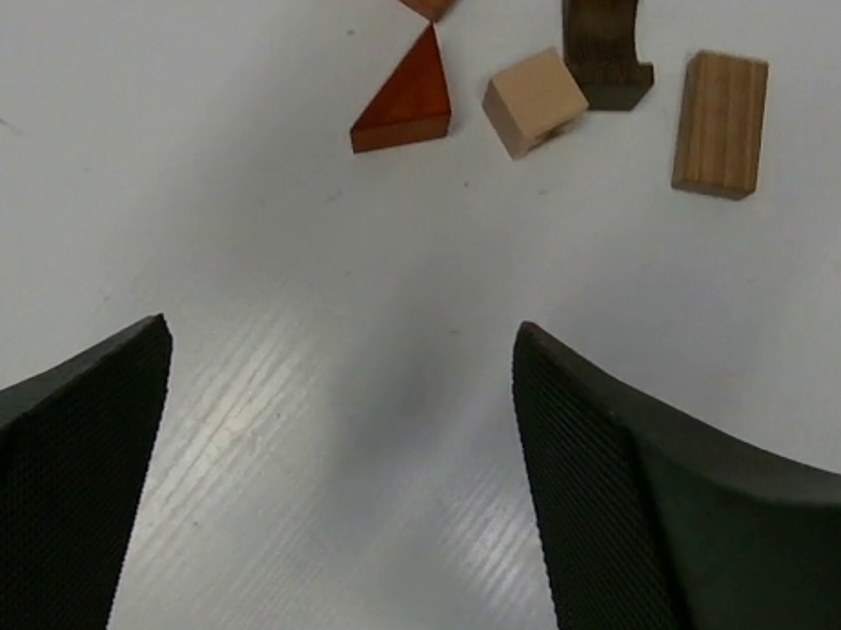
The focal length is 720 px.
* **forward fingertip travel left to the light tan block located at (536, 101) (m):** 0.15
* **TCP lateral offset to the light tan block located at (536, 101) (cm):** right by 7
